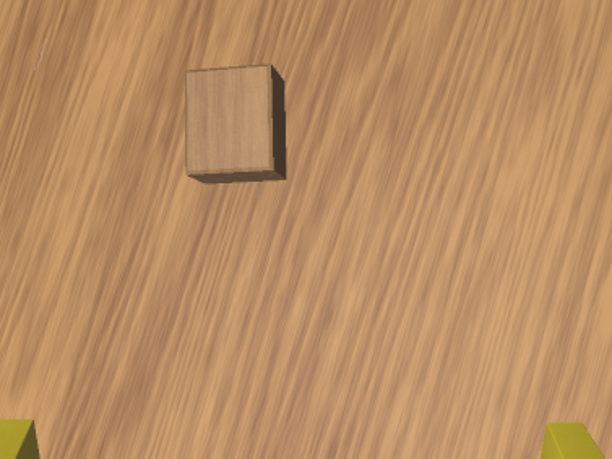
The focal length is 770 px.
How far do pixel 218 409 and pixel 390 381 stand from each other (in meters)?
0.060

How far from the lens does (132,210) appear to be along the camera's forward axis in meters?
0.280

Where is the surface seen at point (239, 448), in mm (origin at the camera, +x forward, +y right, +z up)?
(266, -23, -75)

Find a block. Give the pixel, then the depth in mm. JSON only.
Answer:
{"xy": [236, 124], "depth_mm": 251}

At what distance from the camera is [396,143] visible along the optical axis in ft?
0.871

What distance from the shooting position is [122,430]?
10.79 inches

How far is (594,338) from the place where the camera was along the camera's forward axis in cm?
24.9

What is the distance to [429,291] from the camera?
260 mm

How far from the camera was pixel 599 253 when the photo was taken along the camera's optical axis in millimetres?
251

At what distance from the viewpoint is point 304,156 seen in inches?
10.66

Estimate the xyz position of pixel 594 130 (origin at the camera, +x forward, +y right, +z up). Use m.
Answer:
(0.254, 0.095, 0.032)

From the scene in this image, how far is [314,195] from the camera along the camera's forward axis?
0.883 ft
